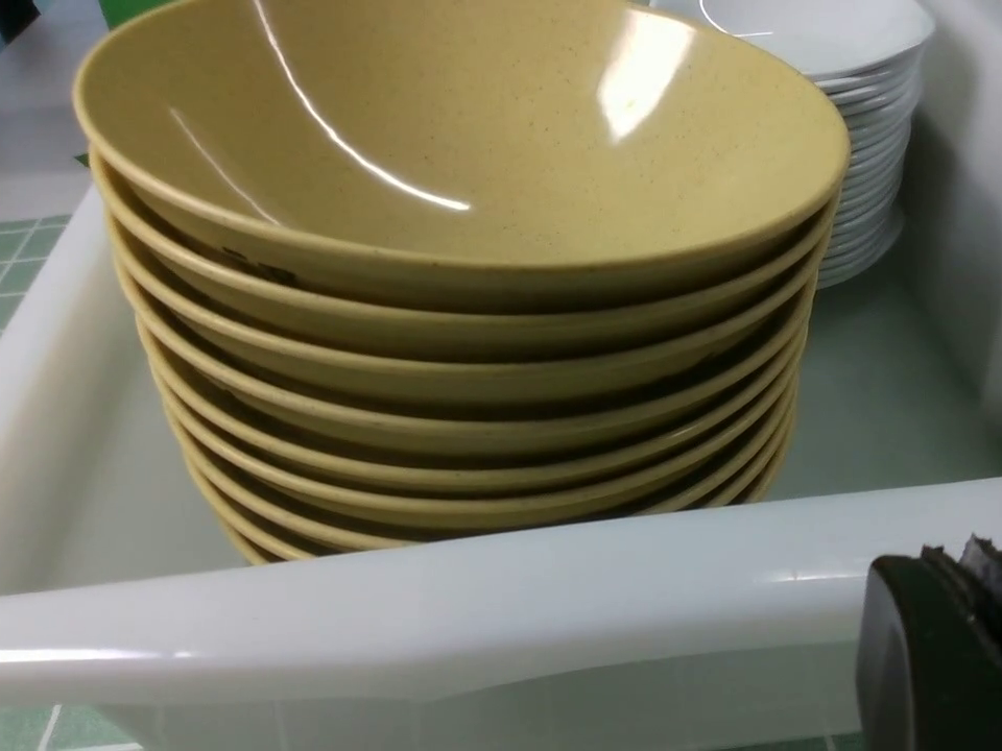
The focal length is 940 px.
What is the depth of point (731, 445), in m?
0.272
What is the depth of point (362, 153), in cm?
34.8
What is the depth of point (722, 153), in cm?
32.6
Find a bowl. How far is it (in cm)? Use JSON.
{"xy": [434, 175], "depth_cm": 35.8}
